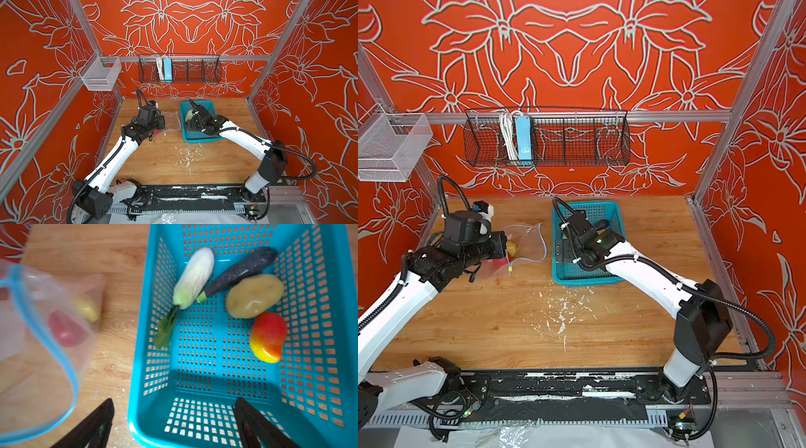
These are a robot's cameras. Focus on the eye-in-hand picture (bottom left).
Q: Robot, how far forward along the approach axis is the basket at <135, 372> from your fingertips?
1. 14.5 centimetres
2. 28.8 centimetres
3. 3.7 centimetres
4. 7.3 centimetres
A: 4
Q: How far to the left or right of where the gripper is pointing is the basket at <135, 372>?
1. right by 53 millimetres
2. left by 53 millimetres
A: 2
